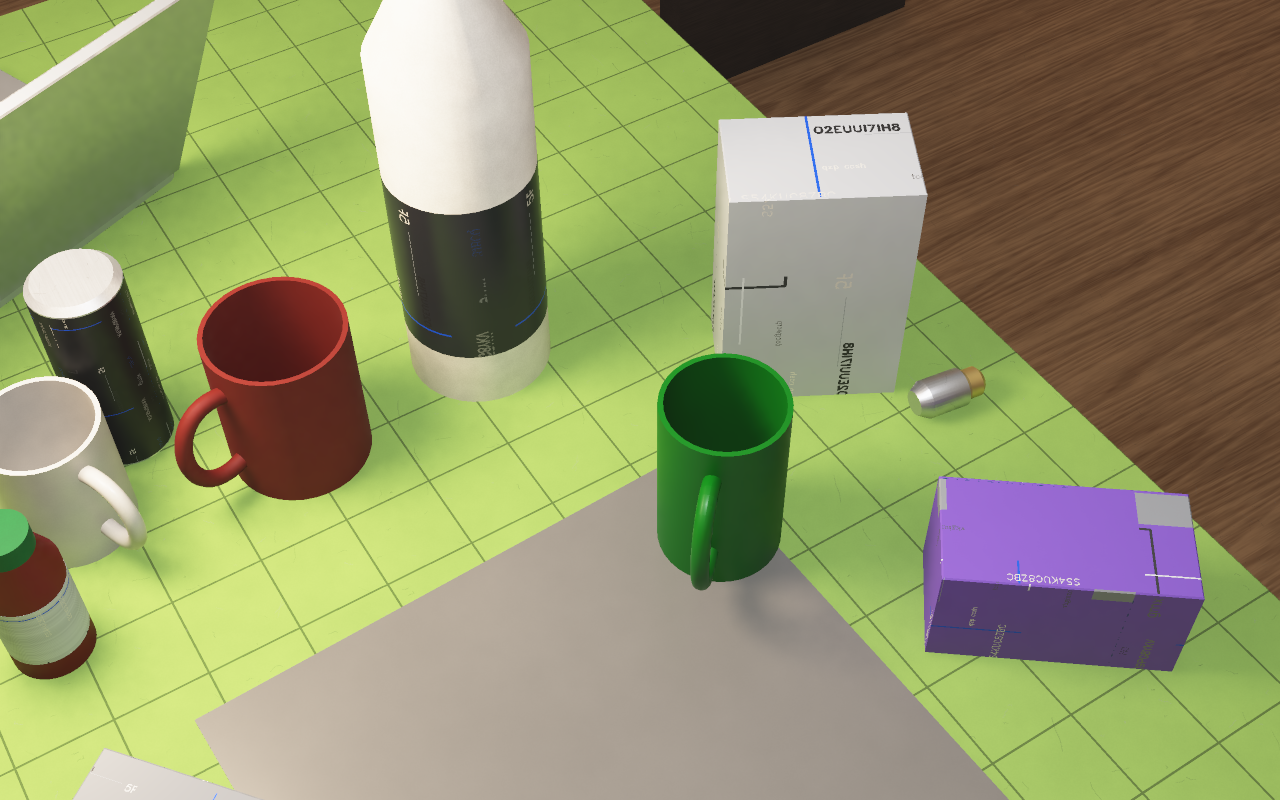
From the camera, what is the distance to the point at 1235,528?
6.315 feet

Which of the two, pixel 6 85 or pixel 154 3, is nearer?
pixel 154 3

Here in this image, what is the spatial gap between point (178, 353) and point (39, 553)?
0.230 m

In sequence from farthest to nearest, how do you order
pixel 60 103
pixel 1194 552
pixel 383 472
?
pixel 383 472
pixel 60 103
pixel 1194 552

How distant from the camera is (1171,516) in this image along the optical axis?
33.47 inches

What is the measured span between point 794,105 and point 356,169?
55.17 inches

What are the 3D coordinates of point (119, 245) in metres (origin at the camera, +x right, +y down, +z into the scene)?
(-0.349, -0.103, 1.090)

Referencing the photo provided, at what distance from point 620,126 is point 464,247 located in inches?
11.91

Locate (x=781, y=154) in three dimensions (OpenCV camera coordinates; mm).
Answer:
(78, -135, 898)

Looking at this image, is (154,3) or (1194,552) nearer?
(1194,552)

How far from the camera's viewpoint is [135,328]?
0.907m

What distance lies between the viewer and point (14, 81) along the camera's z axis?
1.186 meters

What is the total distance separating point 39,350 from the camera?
3.372 ft

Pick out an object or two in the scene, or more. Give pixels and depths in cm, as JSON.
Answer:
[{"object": "box", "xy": [1060, 573], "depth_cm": 82.7}]

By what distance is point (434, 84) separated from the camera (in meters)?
0.818

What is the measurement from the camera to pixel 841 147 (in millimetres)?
902

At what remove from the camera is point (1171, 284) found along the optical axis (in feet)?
7.187

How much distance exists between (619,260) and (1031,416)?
0.286 meters
